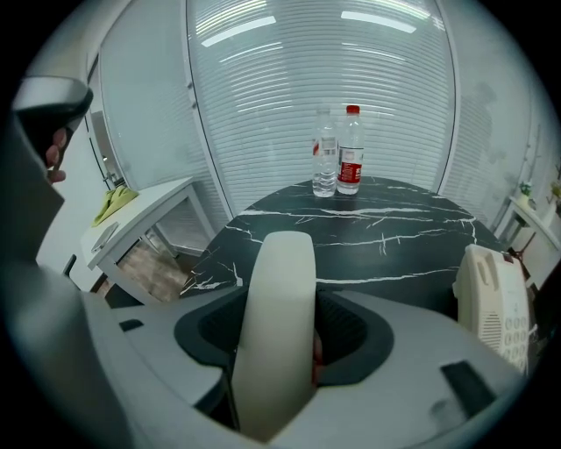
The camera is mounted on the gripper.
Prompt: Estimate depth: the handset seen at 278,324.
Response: 8.4 cm from the camera.

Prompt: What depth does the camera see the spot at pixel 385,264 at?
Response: 16.1 cm.

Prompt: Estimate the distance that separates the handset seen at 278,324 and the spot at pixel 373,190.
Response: Best guess: 42.4 cm.

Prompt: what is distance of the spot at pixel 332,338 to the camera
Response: Maybe 7.2 cm.

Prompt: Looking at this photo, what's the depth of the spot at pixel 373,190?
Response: 34.8 cm, roughly.

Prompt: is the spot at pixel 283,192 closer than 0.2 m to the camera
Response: no

